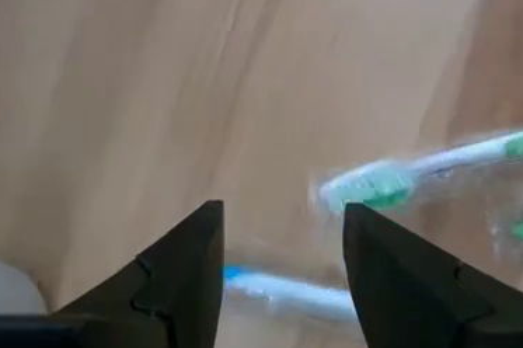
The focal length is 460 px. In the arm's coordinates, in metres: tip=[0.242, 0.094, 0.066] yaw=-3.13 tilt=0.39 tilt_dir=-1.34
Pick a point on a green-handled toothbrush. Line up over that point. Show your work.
Green-handled toothbrush: pixel (492, 156)
Where the gripper would land: (285, 208)
Offset right in the picture ≈ 0.075 m
Offset up in the picture ≈ 0.020 m
Picture right, in the arm's axes = (cos(yaw), sin(yaw)) = (cos(-3.13), sin(-3.13)) = (-1.000, -0.012)
Picture up, in the arm's axes = (-sin(yaw), cos(yaw)) = (0.012, -1.000)
Move = offset right · picture right + offset up · picture up = 0.075 · (-1.000, -0.012) + 0.020 · (0.012, -1.000) = (-0.075, -0.021) m
New position = tip + move = (0.242, 0.094) + (-0.075, -0.021) = (0.167, 0.073) m
Distance to move = √((-0.075)² + (-0.021)²) = 0.078 m
Lined up before the move (within 0.02 m)? 0.078 ≥ 0.02, so no
